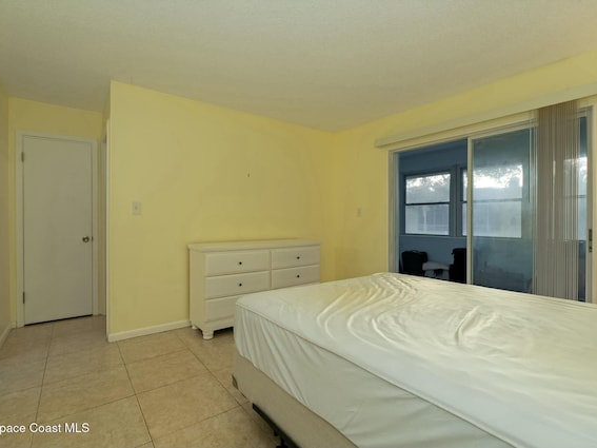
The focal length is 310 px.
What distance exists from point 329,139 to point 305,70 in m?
1.95

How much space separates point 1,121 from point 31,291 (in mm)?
1712

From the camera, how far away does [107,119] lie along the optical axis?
2.85 m

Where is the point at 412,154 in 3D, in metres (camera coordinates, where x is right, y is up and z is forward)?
(2.11, 1.30, 5.85)

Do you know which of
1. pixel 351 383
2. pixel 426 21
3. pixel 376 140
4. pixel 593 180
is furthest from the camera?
pixel 376 140

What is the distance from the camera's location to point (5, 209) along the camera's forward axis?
285cm

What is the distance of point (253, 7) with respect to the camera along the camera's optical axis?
1.85 metres

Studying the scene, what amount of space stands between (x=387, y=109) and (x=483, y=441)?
345 cm

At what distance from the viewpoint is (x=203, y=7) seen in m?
1.84

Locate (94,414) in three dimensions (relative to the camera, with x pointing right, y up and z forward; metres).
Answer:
(-1.16, -1.08, 1.70)

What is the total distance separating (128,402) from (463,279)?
433 centimetres

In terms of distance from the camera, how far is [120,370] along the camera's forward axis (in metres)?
2.22

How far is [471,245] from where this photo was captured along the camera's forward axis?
126 inches

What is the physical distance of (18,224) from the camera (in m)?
3.08

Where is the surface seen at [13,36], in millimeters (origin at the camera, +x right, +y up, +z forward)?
(-1993, 1308, 2075)

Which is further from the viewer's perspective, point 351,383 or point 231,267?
point 231,267

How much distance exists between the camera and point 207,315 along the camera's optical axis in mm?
2829

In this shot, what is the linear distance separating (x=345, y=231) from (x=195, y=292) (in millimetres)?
2260

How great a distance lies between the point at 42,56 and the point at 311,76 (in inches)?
84.5

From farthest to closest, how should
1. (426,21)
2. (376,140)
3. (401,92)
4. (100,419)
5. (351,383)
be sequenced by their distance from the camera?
(376,140), (401,92), (426,21), (100,419), (351,383)

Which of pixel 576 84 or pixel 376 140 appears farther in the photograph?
pixel 376 140

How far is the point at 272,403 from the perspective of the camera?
1.43 meters

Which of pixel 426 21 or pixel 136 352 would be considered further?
pixel 136 352
